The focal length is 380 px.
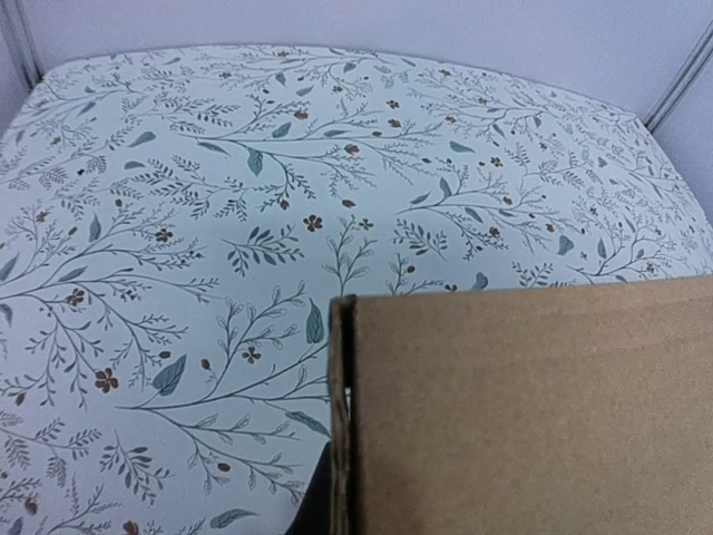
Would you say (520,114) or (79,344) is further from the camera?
(520,114)

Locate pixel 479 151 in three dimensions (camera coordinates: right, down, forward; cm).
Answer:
(14.9, -13.0, 41.8)

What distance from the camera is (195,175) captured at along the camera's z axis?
1.075 feet

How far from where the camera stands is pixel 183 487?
0.645 feet

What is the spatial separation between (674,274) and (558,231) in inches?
8.36

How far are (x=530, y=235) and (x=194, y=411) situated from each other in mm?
342

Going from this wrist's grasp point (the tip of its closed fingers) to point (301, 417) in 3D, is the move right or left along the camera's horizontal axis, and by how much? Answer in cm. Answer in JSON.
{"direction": "left", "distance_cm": 3.5}

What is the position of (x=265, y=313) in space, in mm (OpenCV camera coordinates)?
(-64, 38, 271)

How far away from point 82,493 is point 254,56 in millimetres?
515

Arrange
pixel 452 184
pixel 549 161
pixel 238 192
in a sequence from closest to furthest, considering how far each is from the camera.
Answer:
pixel 238 192, pixel 452 184, pixel 549 161

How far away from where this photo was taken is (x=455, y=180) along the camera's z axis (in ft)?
1.25

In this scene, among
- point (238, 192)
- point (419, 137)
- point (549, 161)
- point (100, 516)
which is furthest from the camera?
point (549, 161)

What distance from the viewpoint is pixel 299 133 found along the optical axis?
1.246ft

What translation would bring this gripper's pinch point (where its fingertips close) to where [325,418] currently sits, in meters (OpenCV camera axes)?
(-0.018, 0.052, 0.147)

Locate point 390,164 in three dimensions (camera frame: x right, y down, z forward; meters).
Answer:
(0.038, -0.099, 0.376)

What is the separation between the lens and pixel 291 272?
293mm

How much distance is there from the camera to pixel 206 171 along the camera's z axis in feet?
1.09

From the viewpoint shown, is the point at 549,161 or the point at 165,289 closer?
the point at 165,289

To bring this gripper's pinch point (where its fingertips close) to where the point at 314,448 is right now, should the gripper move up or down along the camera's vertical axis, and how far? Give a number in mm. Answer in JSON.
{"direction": "down", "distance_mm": 69}

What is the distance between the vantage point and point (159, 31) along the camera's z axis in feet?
1.40

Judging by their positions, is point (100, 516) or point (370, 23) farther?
point (370, 23)

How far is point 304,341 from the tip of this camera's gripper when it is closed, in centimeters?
17.5

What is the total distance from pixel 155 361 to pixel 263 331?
0.269 ft

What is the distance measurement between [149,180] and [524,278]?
362 millimetres

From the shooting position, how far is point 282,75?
0.44 m

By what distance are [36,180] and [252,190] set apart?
242 millimetres

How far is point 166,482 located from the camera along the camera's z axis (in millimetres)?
196
